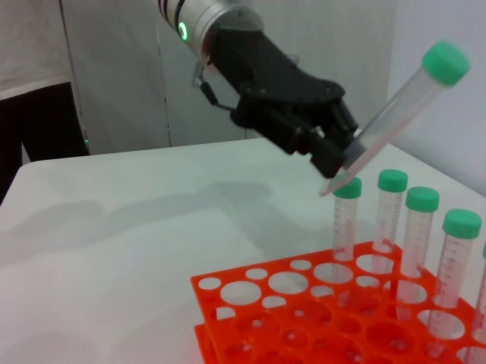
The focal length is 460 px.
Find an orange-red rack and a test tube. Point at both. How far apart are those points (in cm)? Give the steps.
Orange-red rack: pixel (353, 325), depth ~ 31.6 cm
Test tube: pixel (348, 195), depth ~ 34.5 cm
Gap across the image ~ 8.9 cm
Depth gap = 34.5 - 31.6 = 2.9 cm
Total distance = sqrt(gap across the image**2 + depth gap**2) = sqrt(8.9**2 + 2.9**2) = 9.4 cm
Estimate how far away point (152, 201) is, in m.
0.612
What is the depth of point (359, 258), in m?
0.387
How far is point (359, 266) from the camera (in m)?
0.380
